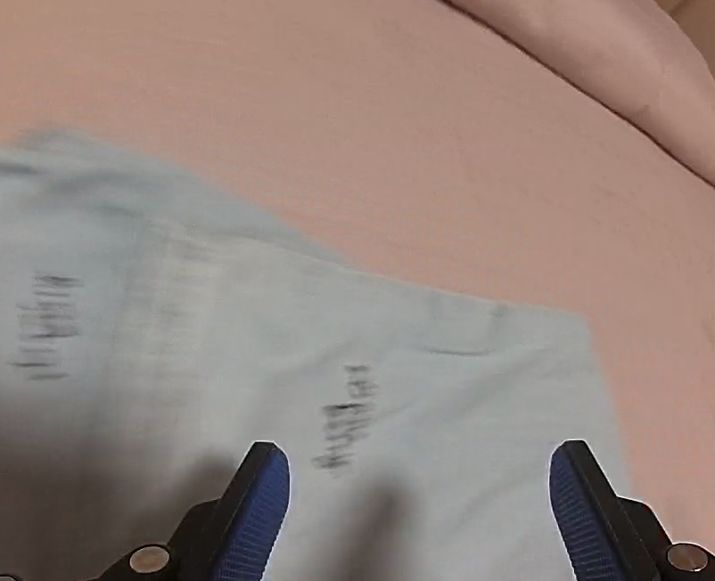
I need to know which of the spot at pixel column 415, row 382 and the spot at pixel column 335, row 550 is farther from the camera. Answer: The spot at pixel column 415, row 382.
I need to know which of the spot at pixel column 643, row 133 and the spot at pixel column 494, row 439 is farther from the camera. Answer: The spot at pixel column 643, row 133.
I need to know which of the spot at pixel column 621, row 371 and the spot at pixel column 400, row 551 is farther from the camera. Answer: The spot at pixel column 621, row 371.
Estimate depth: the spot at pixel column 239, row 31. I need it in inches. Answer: Approximately 9.7 inches.
